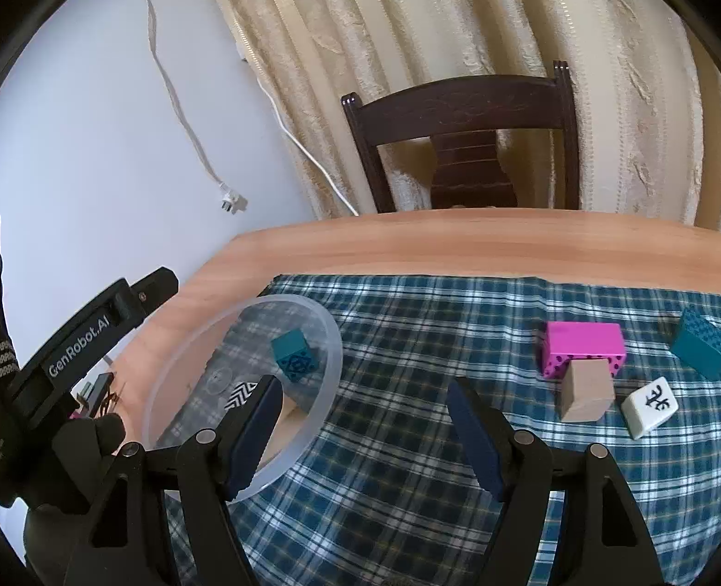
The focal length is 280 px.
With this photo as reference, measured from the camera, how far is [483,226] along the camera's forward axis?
337 millimetres

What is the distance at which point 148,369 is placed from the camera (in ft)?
1.099

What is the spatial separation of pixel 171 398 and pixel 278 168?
2.396 ft

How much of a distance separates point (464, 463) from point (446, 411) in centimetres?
4.0

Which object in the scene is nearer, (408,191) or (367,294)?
(367,294)

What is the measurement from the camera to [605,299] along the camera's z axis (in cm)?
18.3

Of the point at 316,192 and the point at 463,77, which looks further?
the point at 316,192

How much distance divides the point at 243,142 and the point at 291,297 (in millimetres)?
630

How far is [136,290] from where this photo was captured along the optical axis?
0.350 ft

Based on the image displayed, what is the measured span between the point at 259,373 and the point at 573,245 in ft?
1.192

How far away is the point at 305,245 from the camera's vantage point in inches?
18.01

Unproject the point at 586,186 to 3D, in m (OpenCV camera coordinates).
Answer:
(0.370, -0.180, 0.334)

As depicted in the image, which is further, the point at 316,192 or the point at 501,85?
the point at 316,192

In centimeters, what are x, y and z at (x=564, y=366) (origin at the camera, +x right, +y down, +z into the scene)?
(13.3, 4.6, 14.6)

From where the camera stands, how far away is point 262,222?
76.6 centimetres

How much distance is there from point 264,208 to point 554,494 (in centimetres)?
84.9

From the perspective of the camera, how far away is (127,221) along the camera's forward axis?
1.460 feet

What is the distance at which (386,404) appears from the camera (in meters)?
0.190

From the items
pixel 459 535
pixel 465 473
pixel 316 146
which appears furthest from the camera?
pixel 316 146

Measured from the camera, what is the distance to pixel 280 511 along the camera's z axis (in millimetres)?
140

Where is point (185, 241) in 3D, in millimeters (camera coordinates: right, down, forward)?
(-415, -125, 575)

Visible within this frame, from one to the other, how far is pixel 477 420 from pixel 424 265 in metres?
0.245

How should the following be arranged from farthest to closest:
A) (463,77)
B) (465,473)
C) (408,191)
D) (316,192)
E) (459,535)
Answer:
(316,192) > (408,191) > (463,77) > (465,473) > (459,535)
